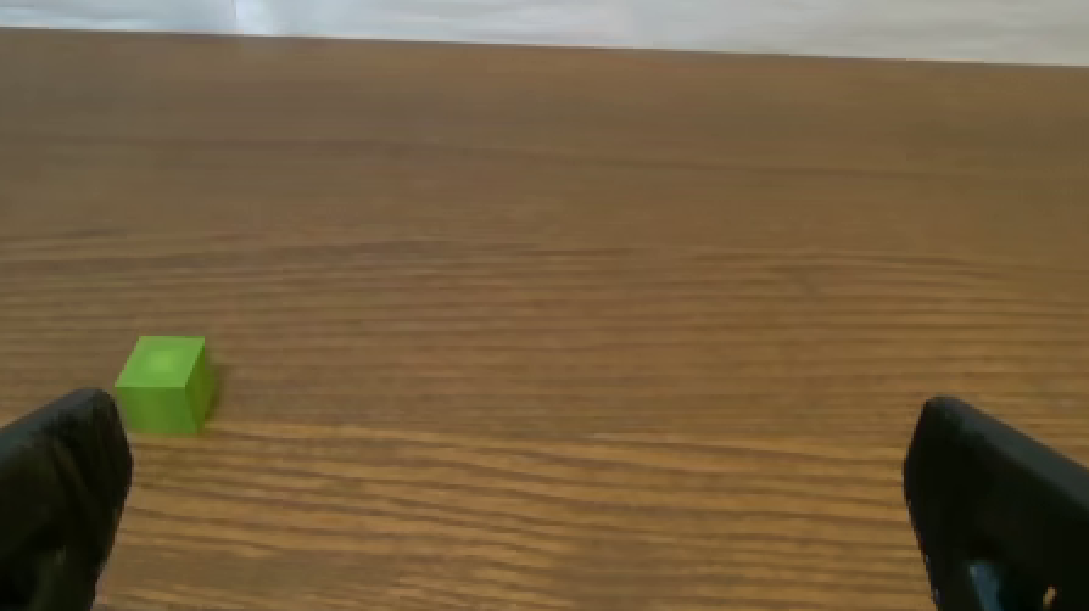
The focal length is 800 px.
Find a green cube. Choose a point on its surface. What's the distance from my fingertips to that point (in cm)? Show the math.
Where the fingertips would meet: at (514, 438), depth ≈ 9.9 cm
Green cube: at (166, 376), depth ≈ 29.9 cm
Forward = object depth - fingertip depth = 29.9 - 9.9 = 20.0 cm
Right of the fingertips ≈ -13.0 cm
Down from the fingertips ≈ 3.8 cm
Straight-line distance = sqrt(forward^2 + right^2 + down^2) = sqrt(20.0^2 + (-13.0)^2 + 3.8^2) = 24.2 cm
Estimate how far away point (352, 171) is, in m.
0.469
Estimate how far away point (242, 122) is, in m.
0.516
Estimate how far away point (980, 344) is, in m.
0.359
